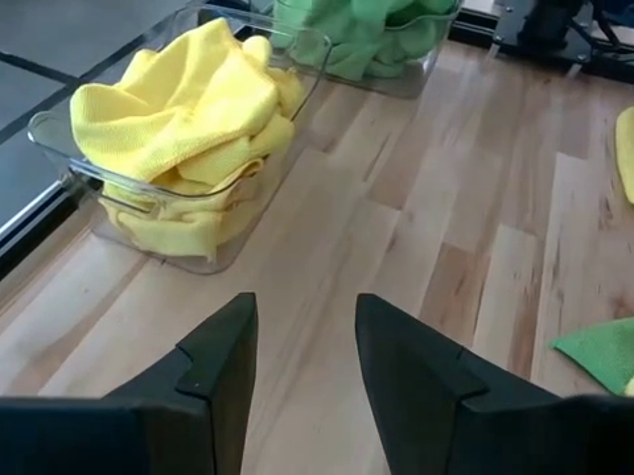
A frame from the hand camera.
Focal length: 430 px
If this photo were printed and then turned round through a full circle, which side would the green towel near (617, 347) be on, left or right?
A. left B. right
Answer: B. right
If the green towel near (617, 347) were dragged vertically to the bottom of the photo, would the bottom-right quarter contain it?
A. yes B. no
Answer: A. yes
